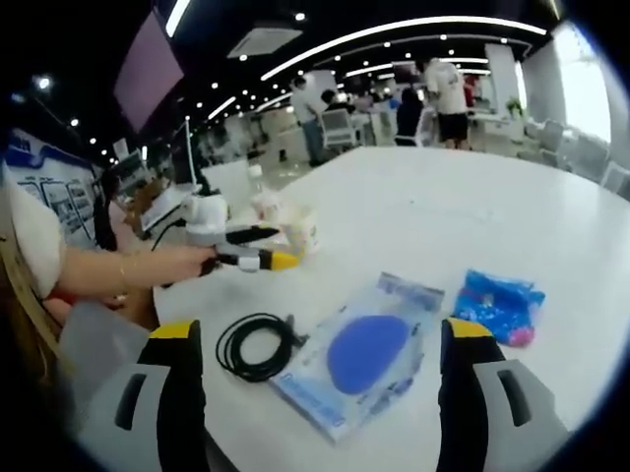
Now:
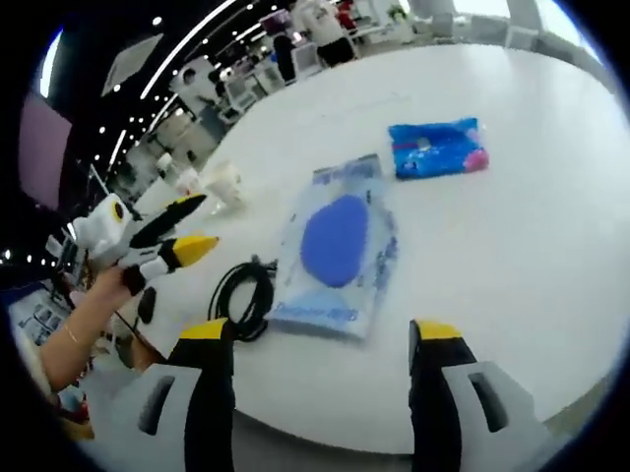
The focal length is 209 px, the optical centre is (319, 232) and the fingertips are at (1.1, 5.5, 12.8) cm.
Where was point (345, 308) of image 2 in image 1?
[337, 411]
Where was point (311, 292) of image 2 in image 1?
[319, 382]
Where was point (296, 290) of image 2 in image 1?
[309, 373]
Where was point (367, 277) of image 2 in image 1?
[369, 399]
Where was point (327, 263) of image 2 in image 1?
[346, 367]
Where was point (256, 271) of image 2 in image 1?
[284, 331]
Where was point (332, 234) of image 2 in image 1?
[365, 346]
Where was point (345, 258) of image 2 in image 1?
[362, 372]
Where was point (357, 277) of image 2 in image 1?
[362, 395]
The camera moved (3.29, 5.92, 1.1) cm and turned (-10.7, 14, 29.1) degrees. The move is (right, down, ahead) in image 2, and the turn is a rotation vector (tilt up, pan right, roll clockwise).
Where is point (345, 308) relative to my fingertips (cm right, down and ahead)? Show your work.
Same point in image 1: (337, 411)
Lens distortion: too large to triangulate
Depth ≈ 17.5 cm
Right of the camera ≈ 2.3 cm
Down from the camera ≈ 6.7 cm
Offset = (right, down, depth) − fingertips = (2.3, 6.7, 17.5) − (1.1, 5.5, 12.8) = (1.2, 1.2, 4.7) cm
Is that point where the fingertips would close? no
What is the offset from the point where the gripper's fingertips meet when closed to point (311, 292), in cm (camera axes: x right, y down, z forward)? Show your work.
Same point in image 1: (319, 382)
Lens distortion: too large to triangulate
Depth ≈ 20.6 cm
Right of the camera ≈ -0.8 cm
Down from the camera ≈ 6.2 cm
Offset = (right, down, depth) − fingertips = (-0.8, 6.2, 20.6) − (1.1, 5.5, 12.8) = (-1.9, 0.7, 7.8) cm
Is that point where the fingertips would close? no
